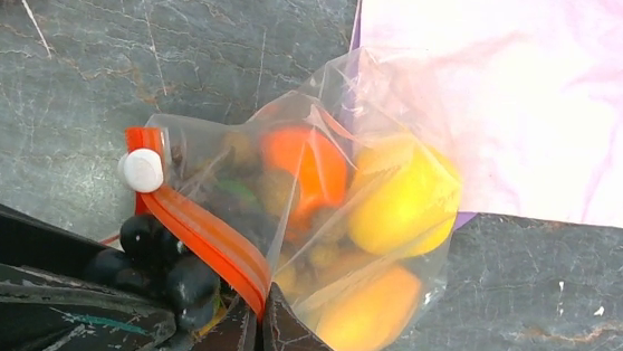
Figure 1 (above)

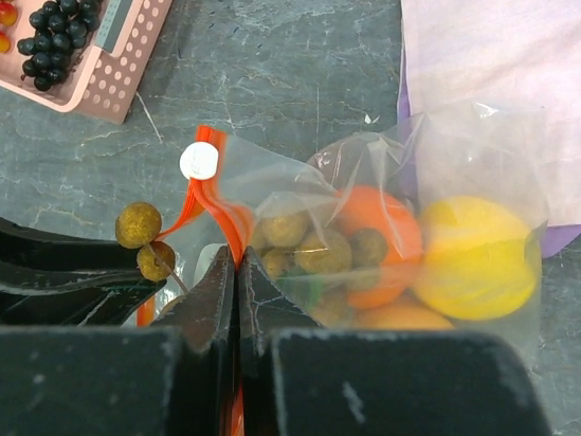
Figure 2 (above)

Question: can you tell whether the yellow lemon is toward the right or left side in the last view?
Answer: Right.

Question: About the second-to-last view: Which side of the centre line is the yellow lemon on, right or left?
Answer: Right.

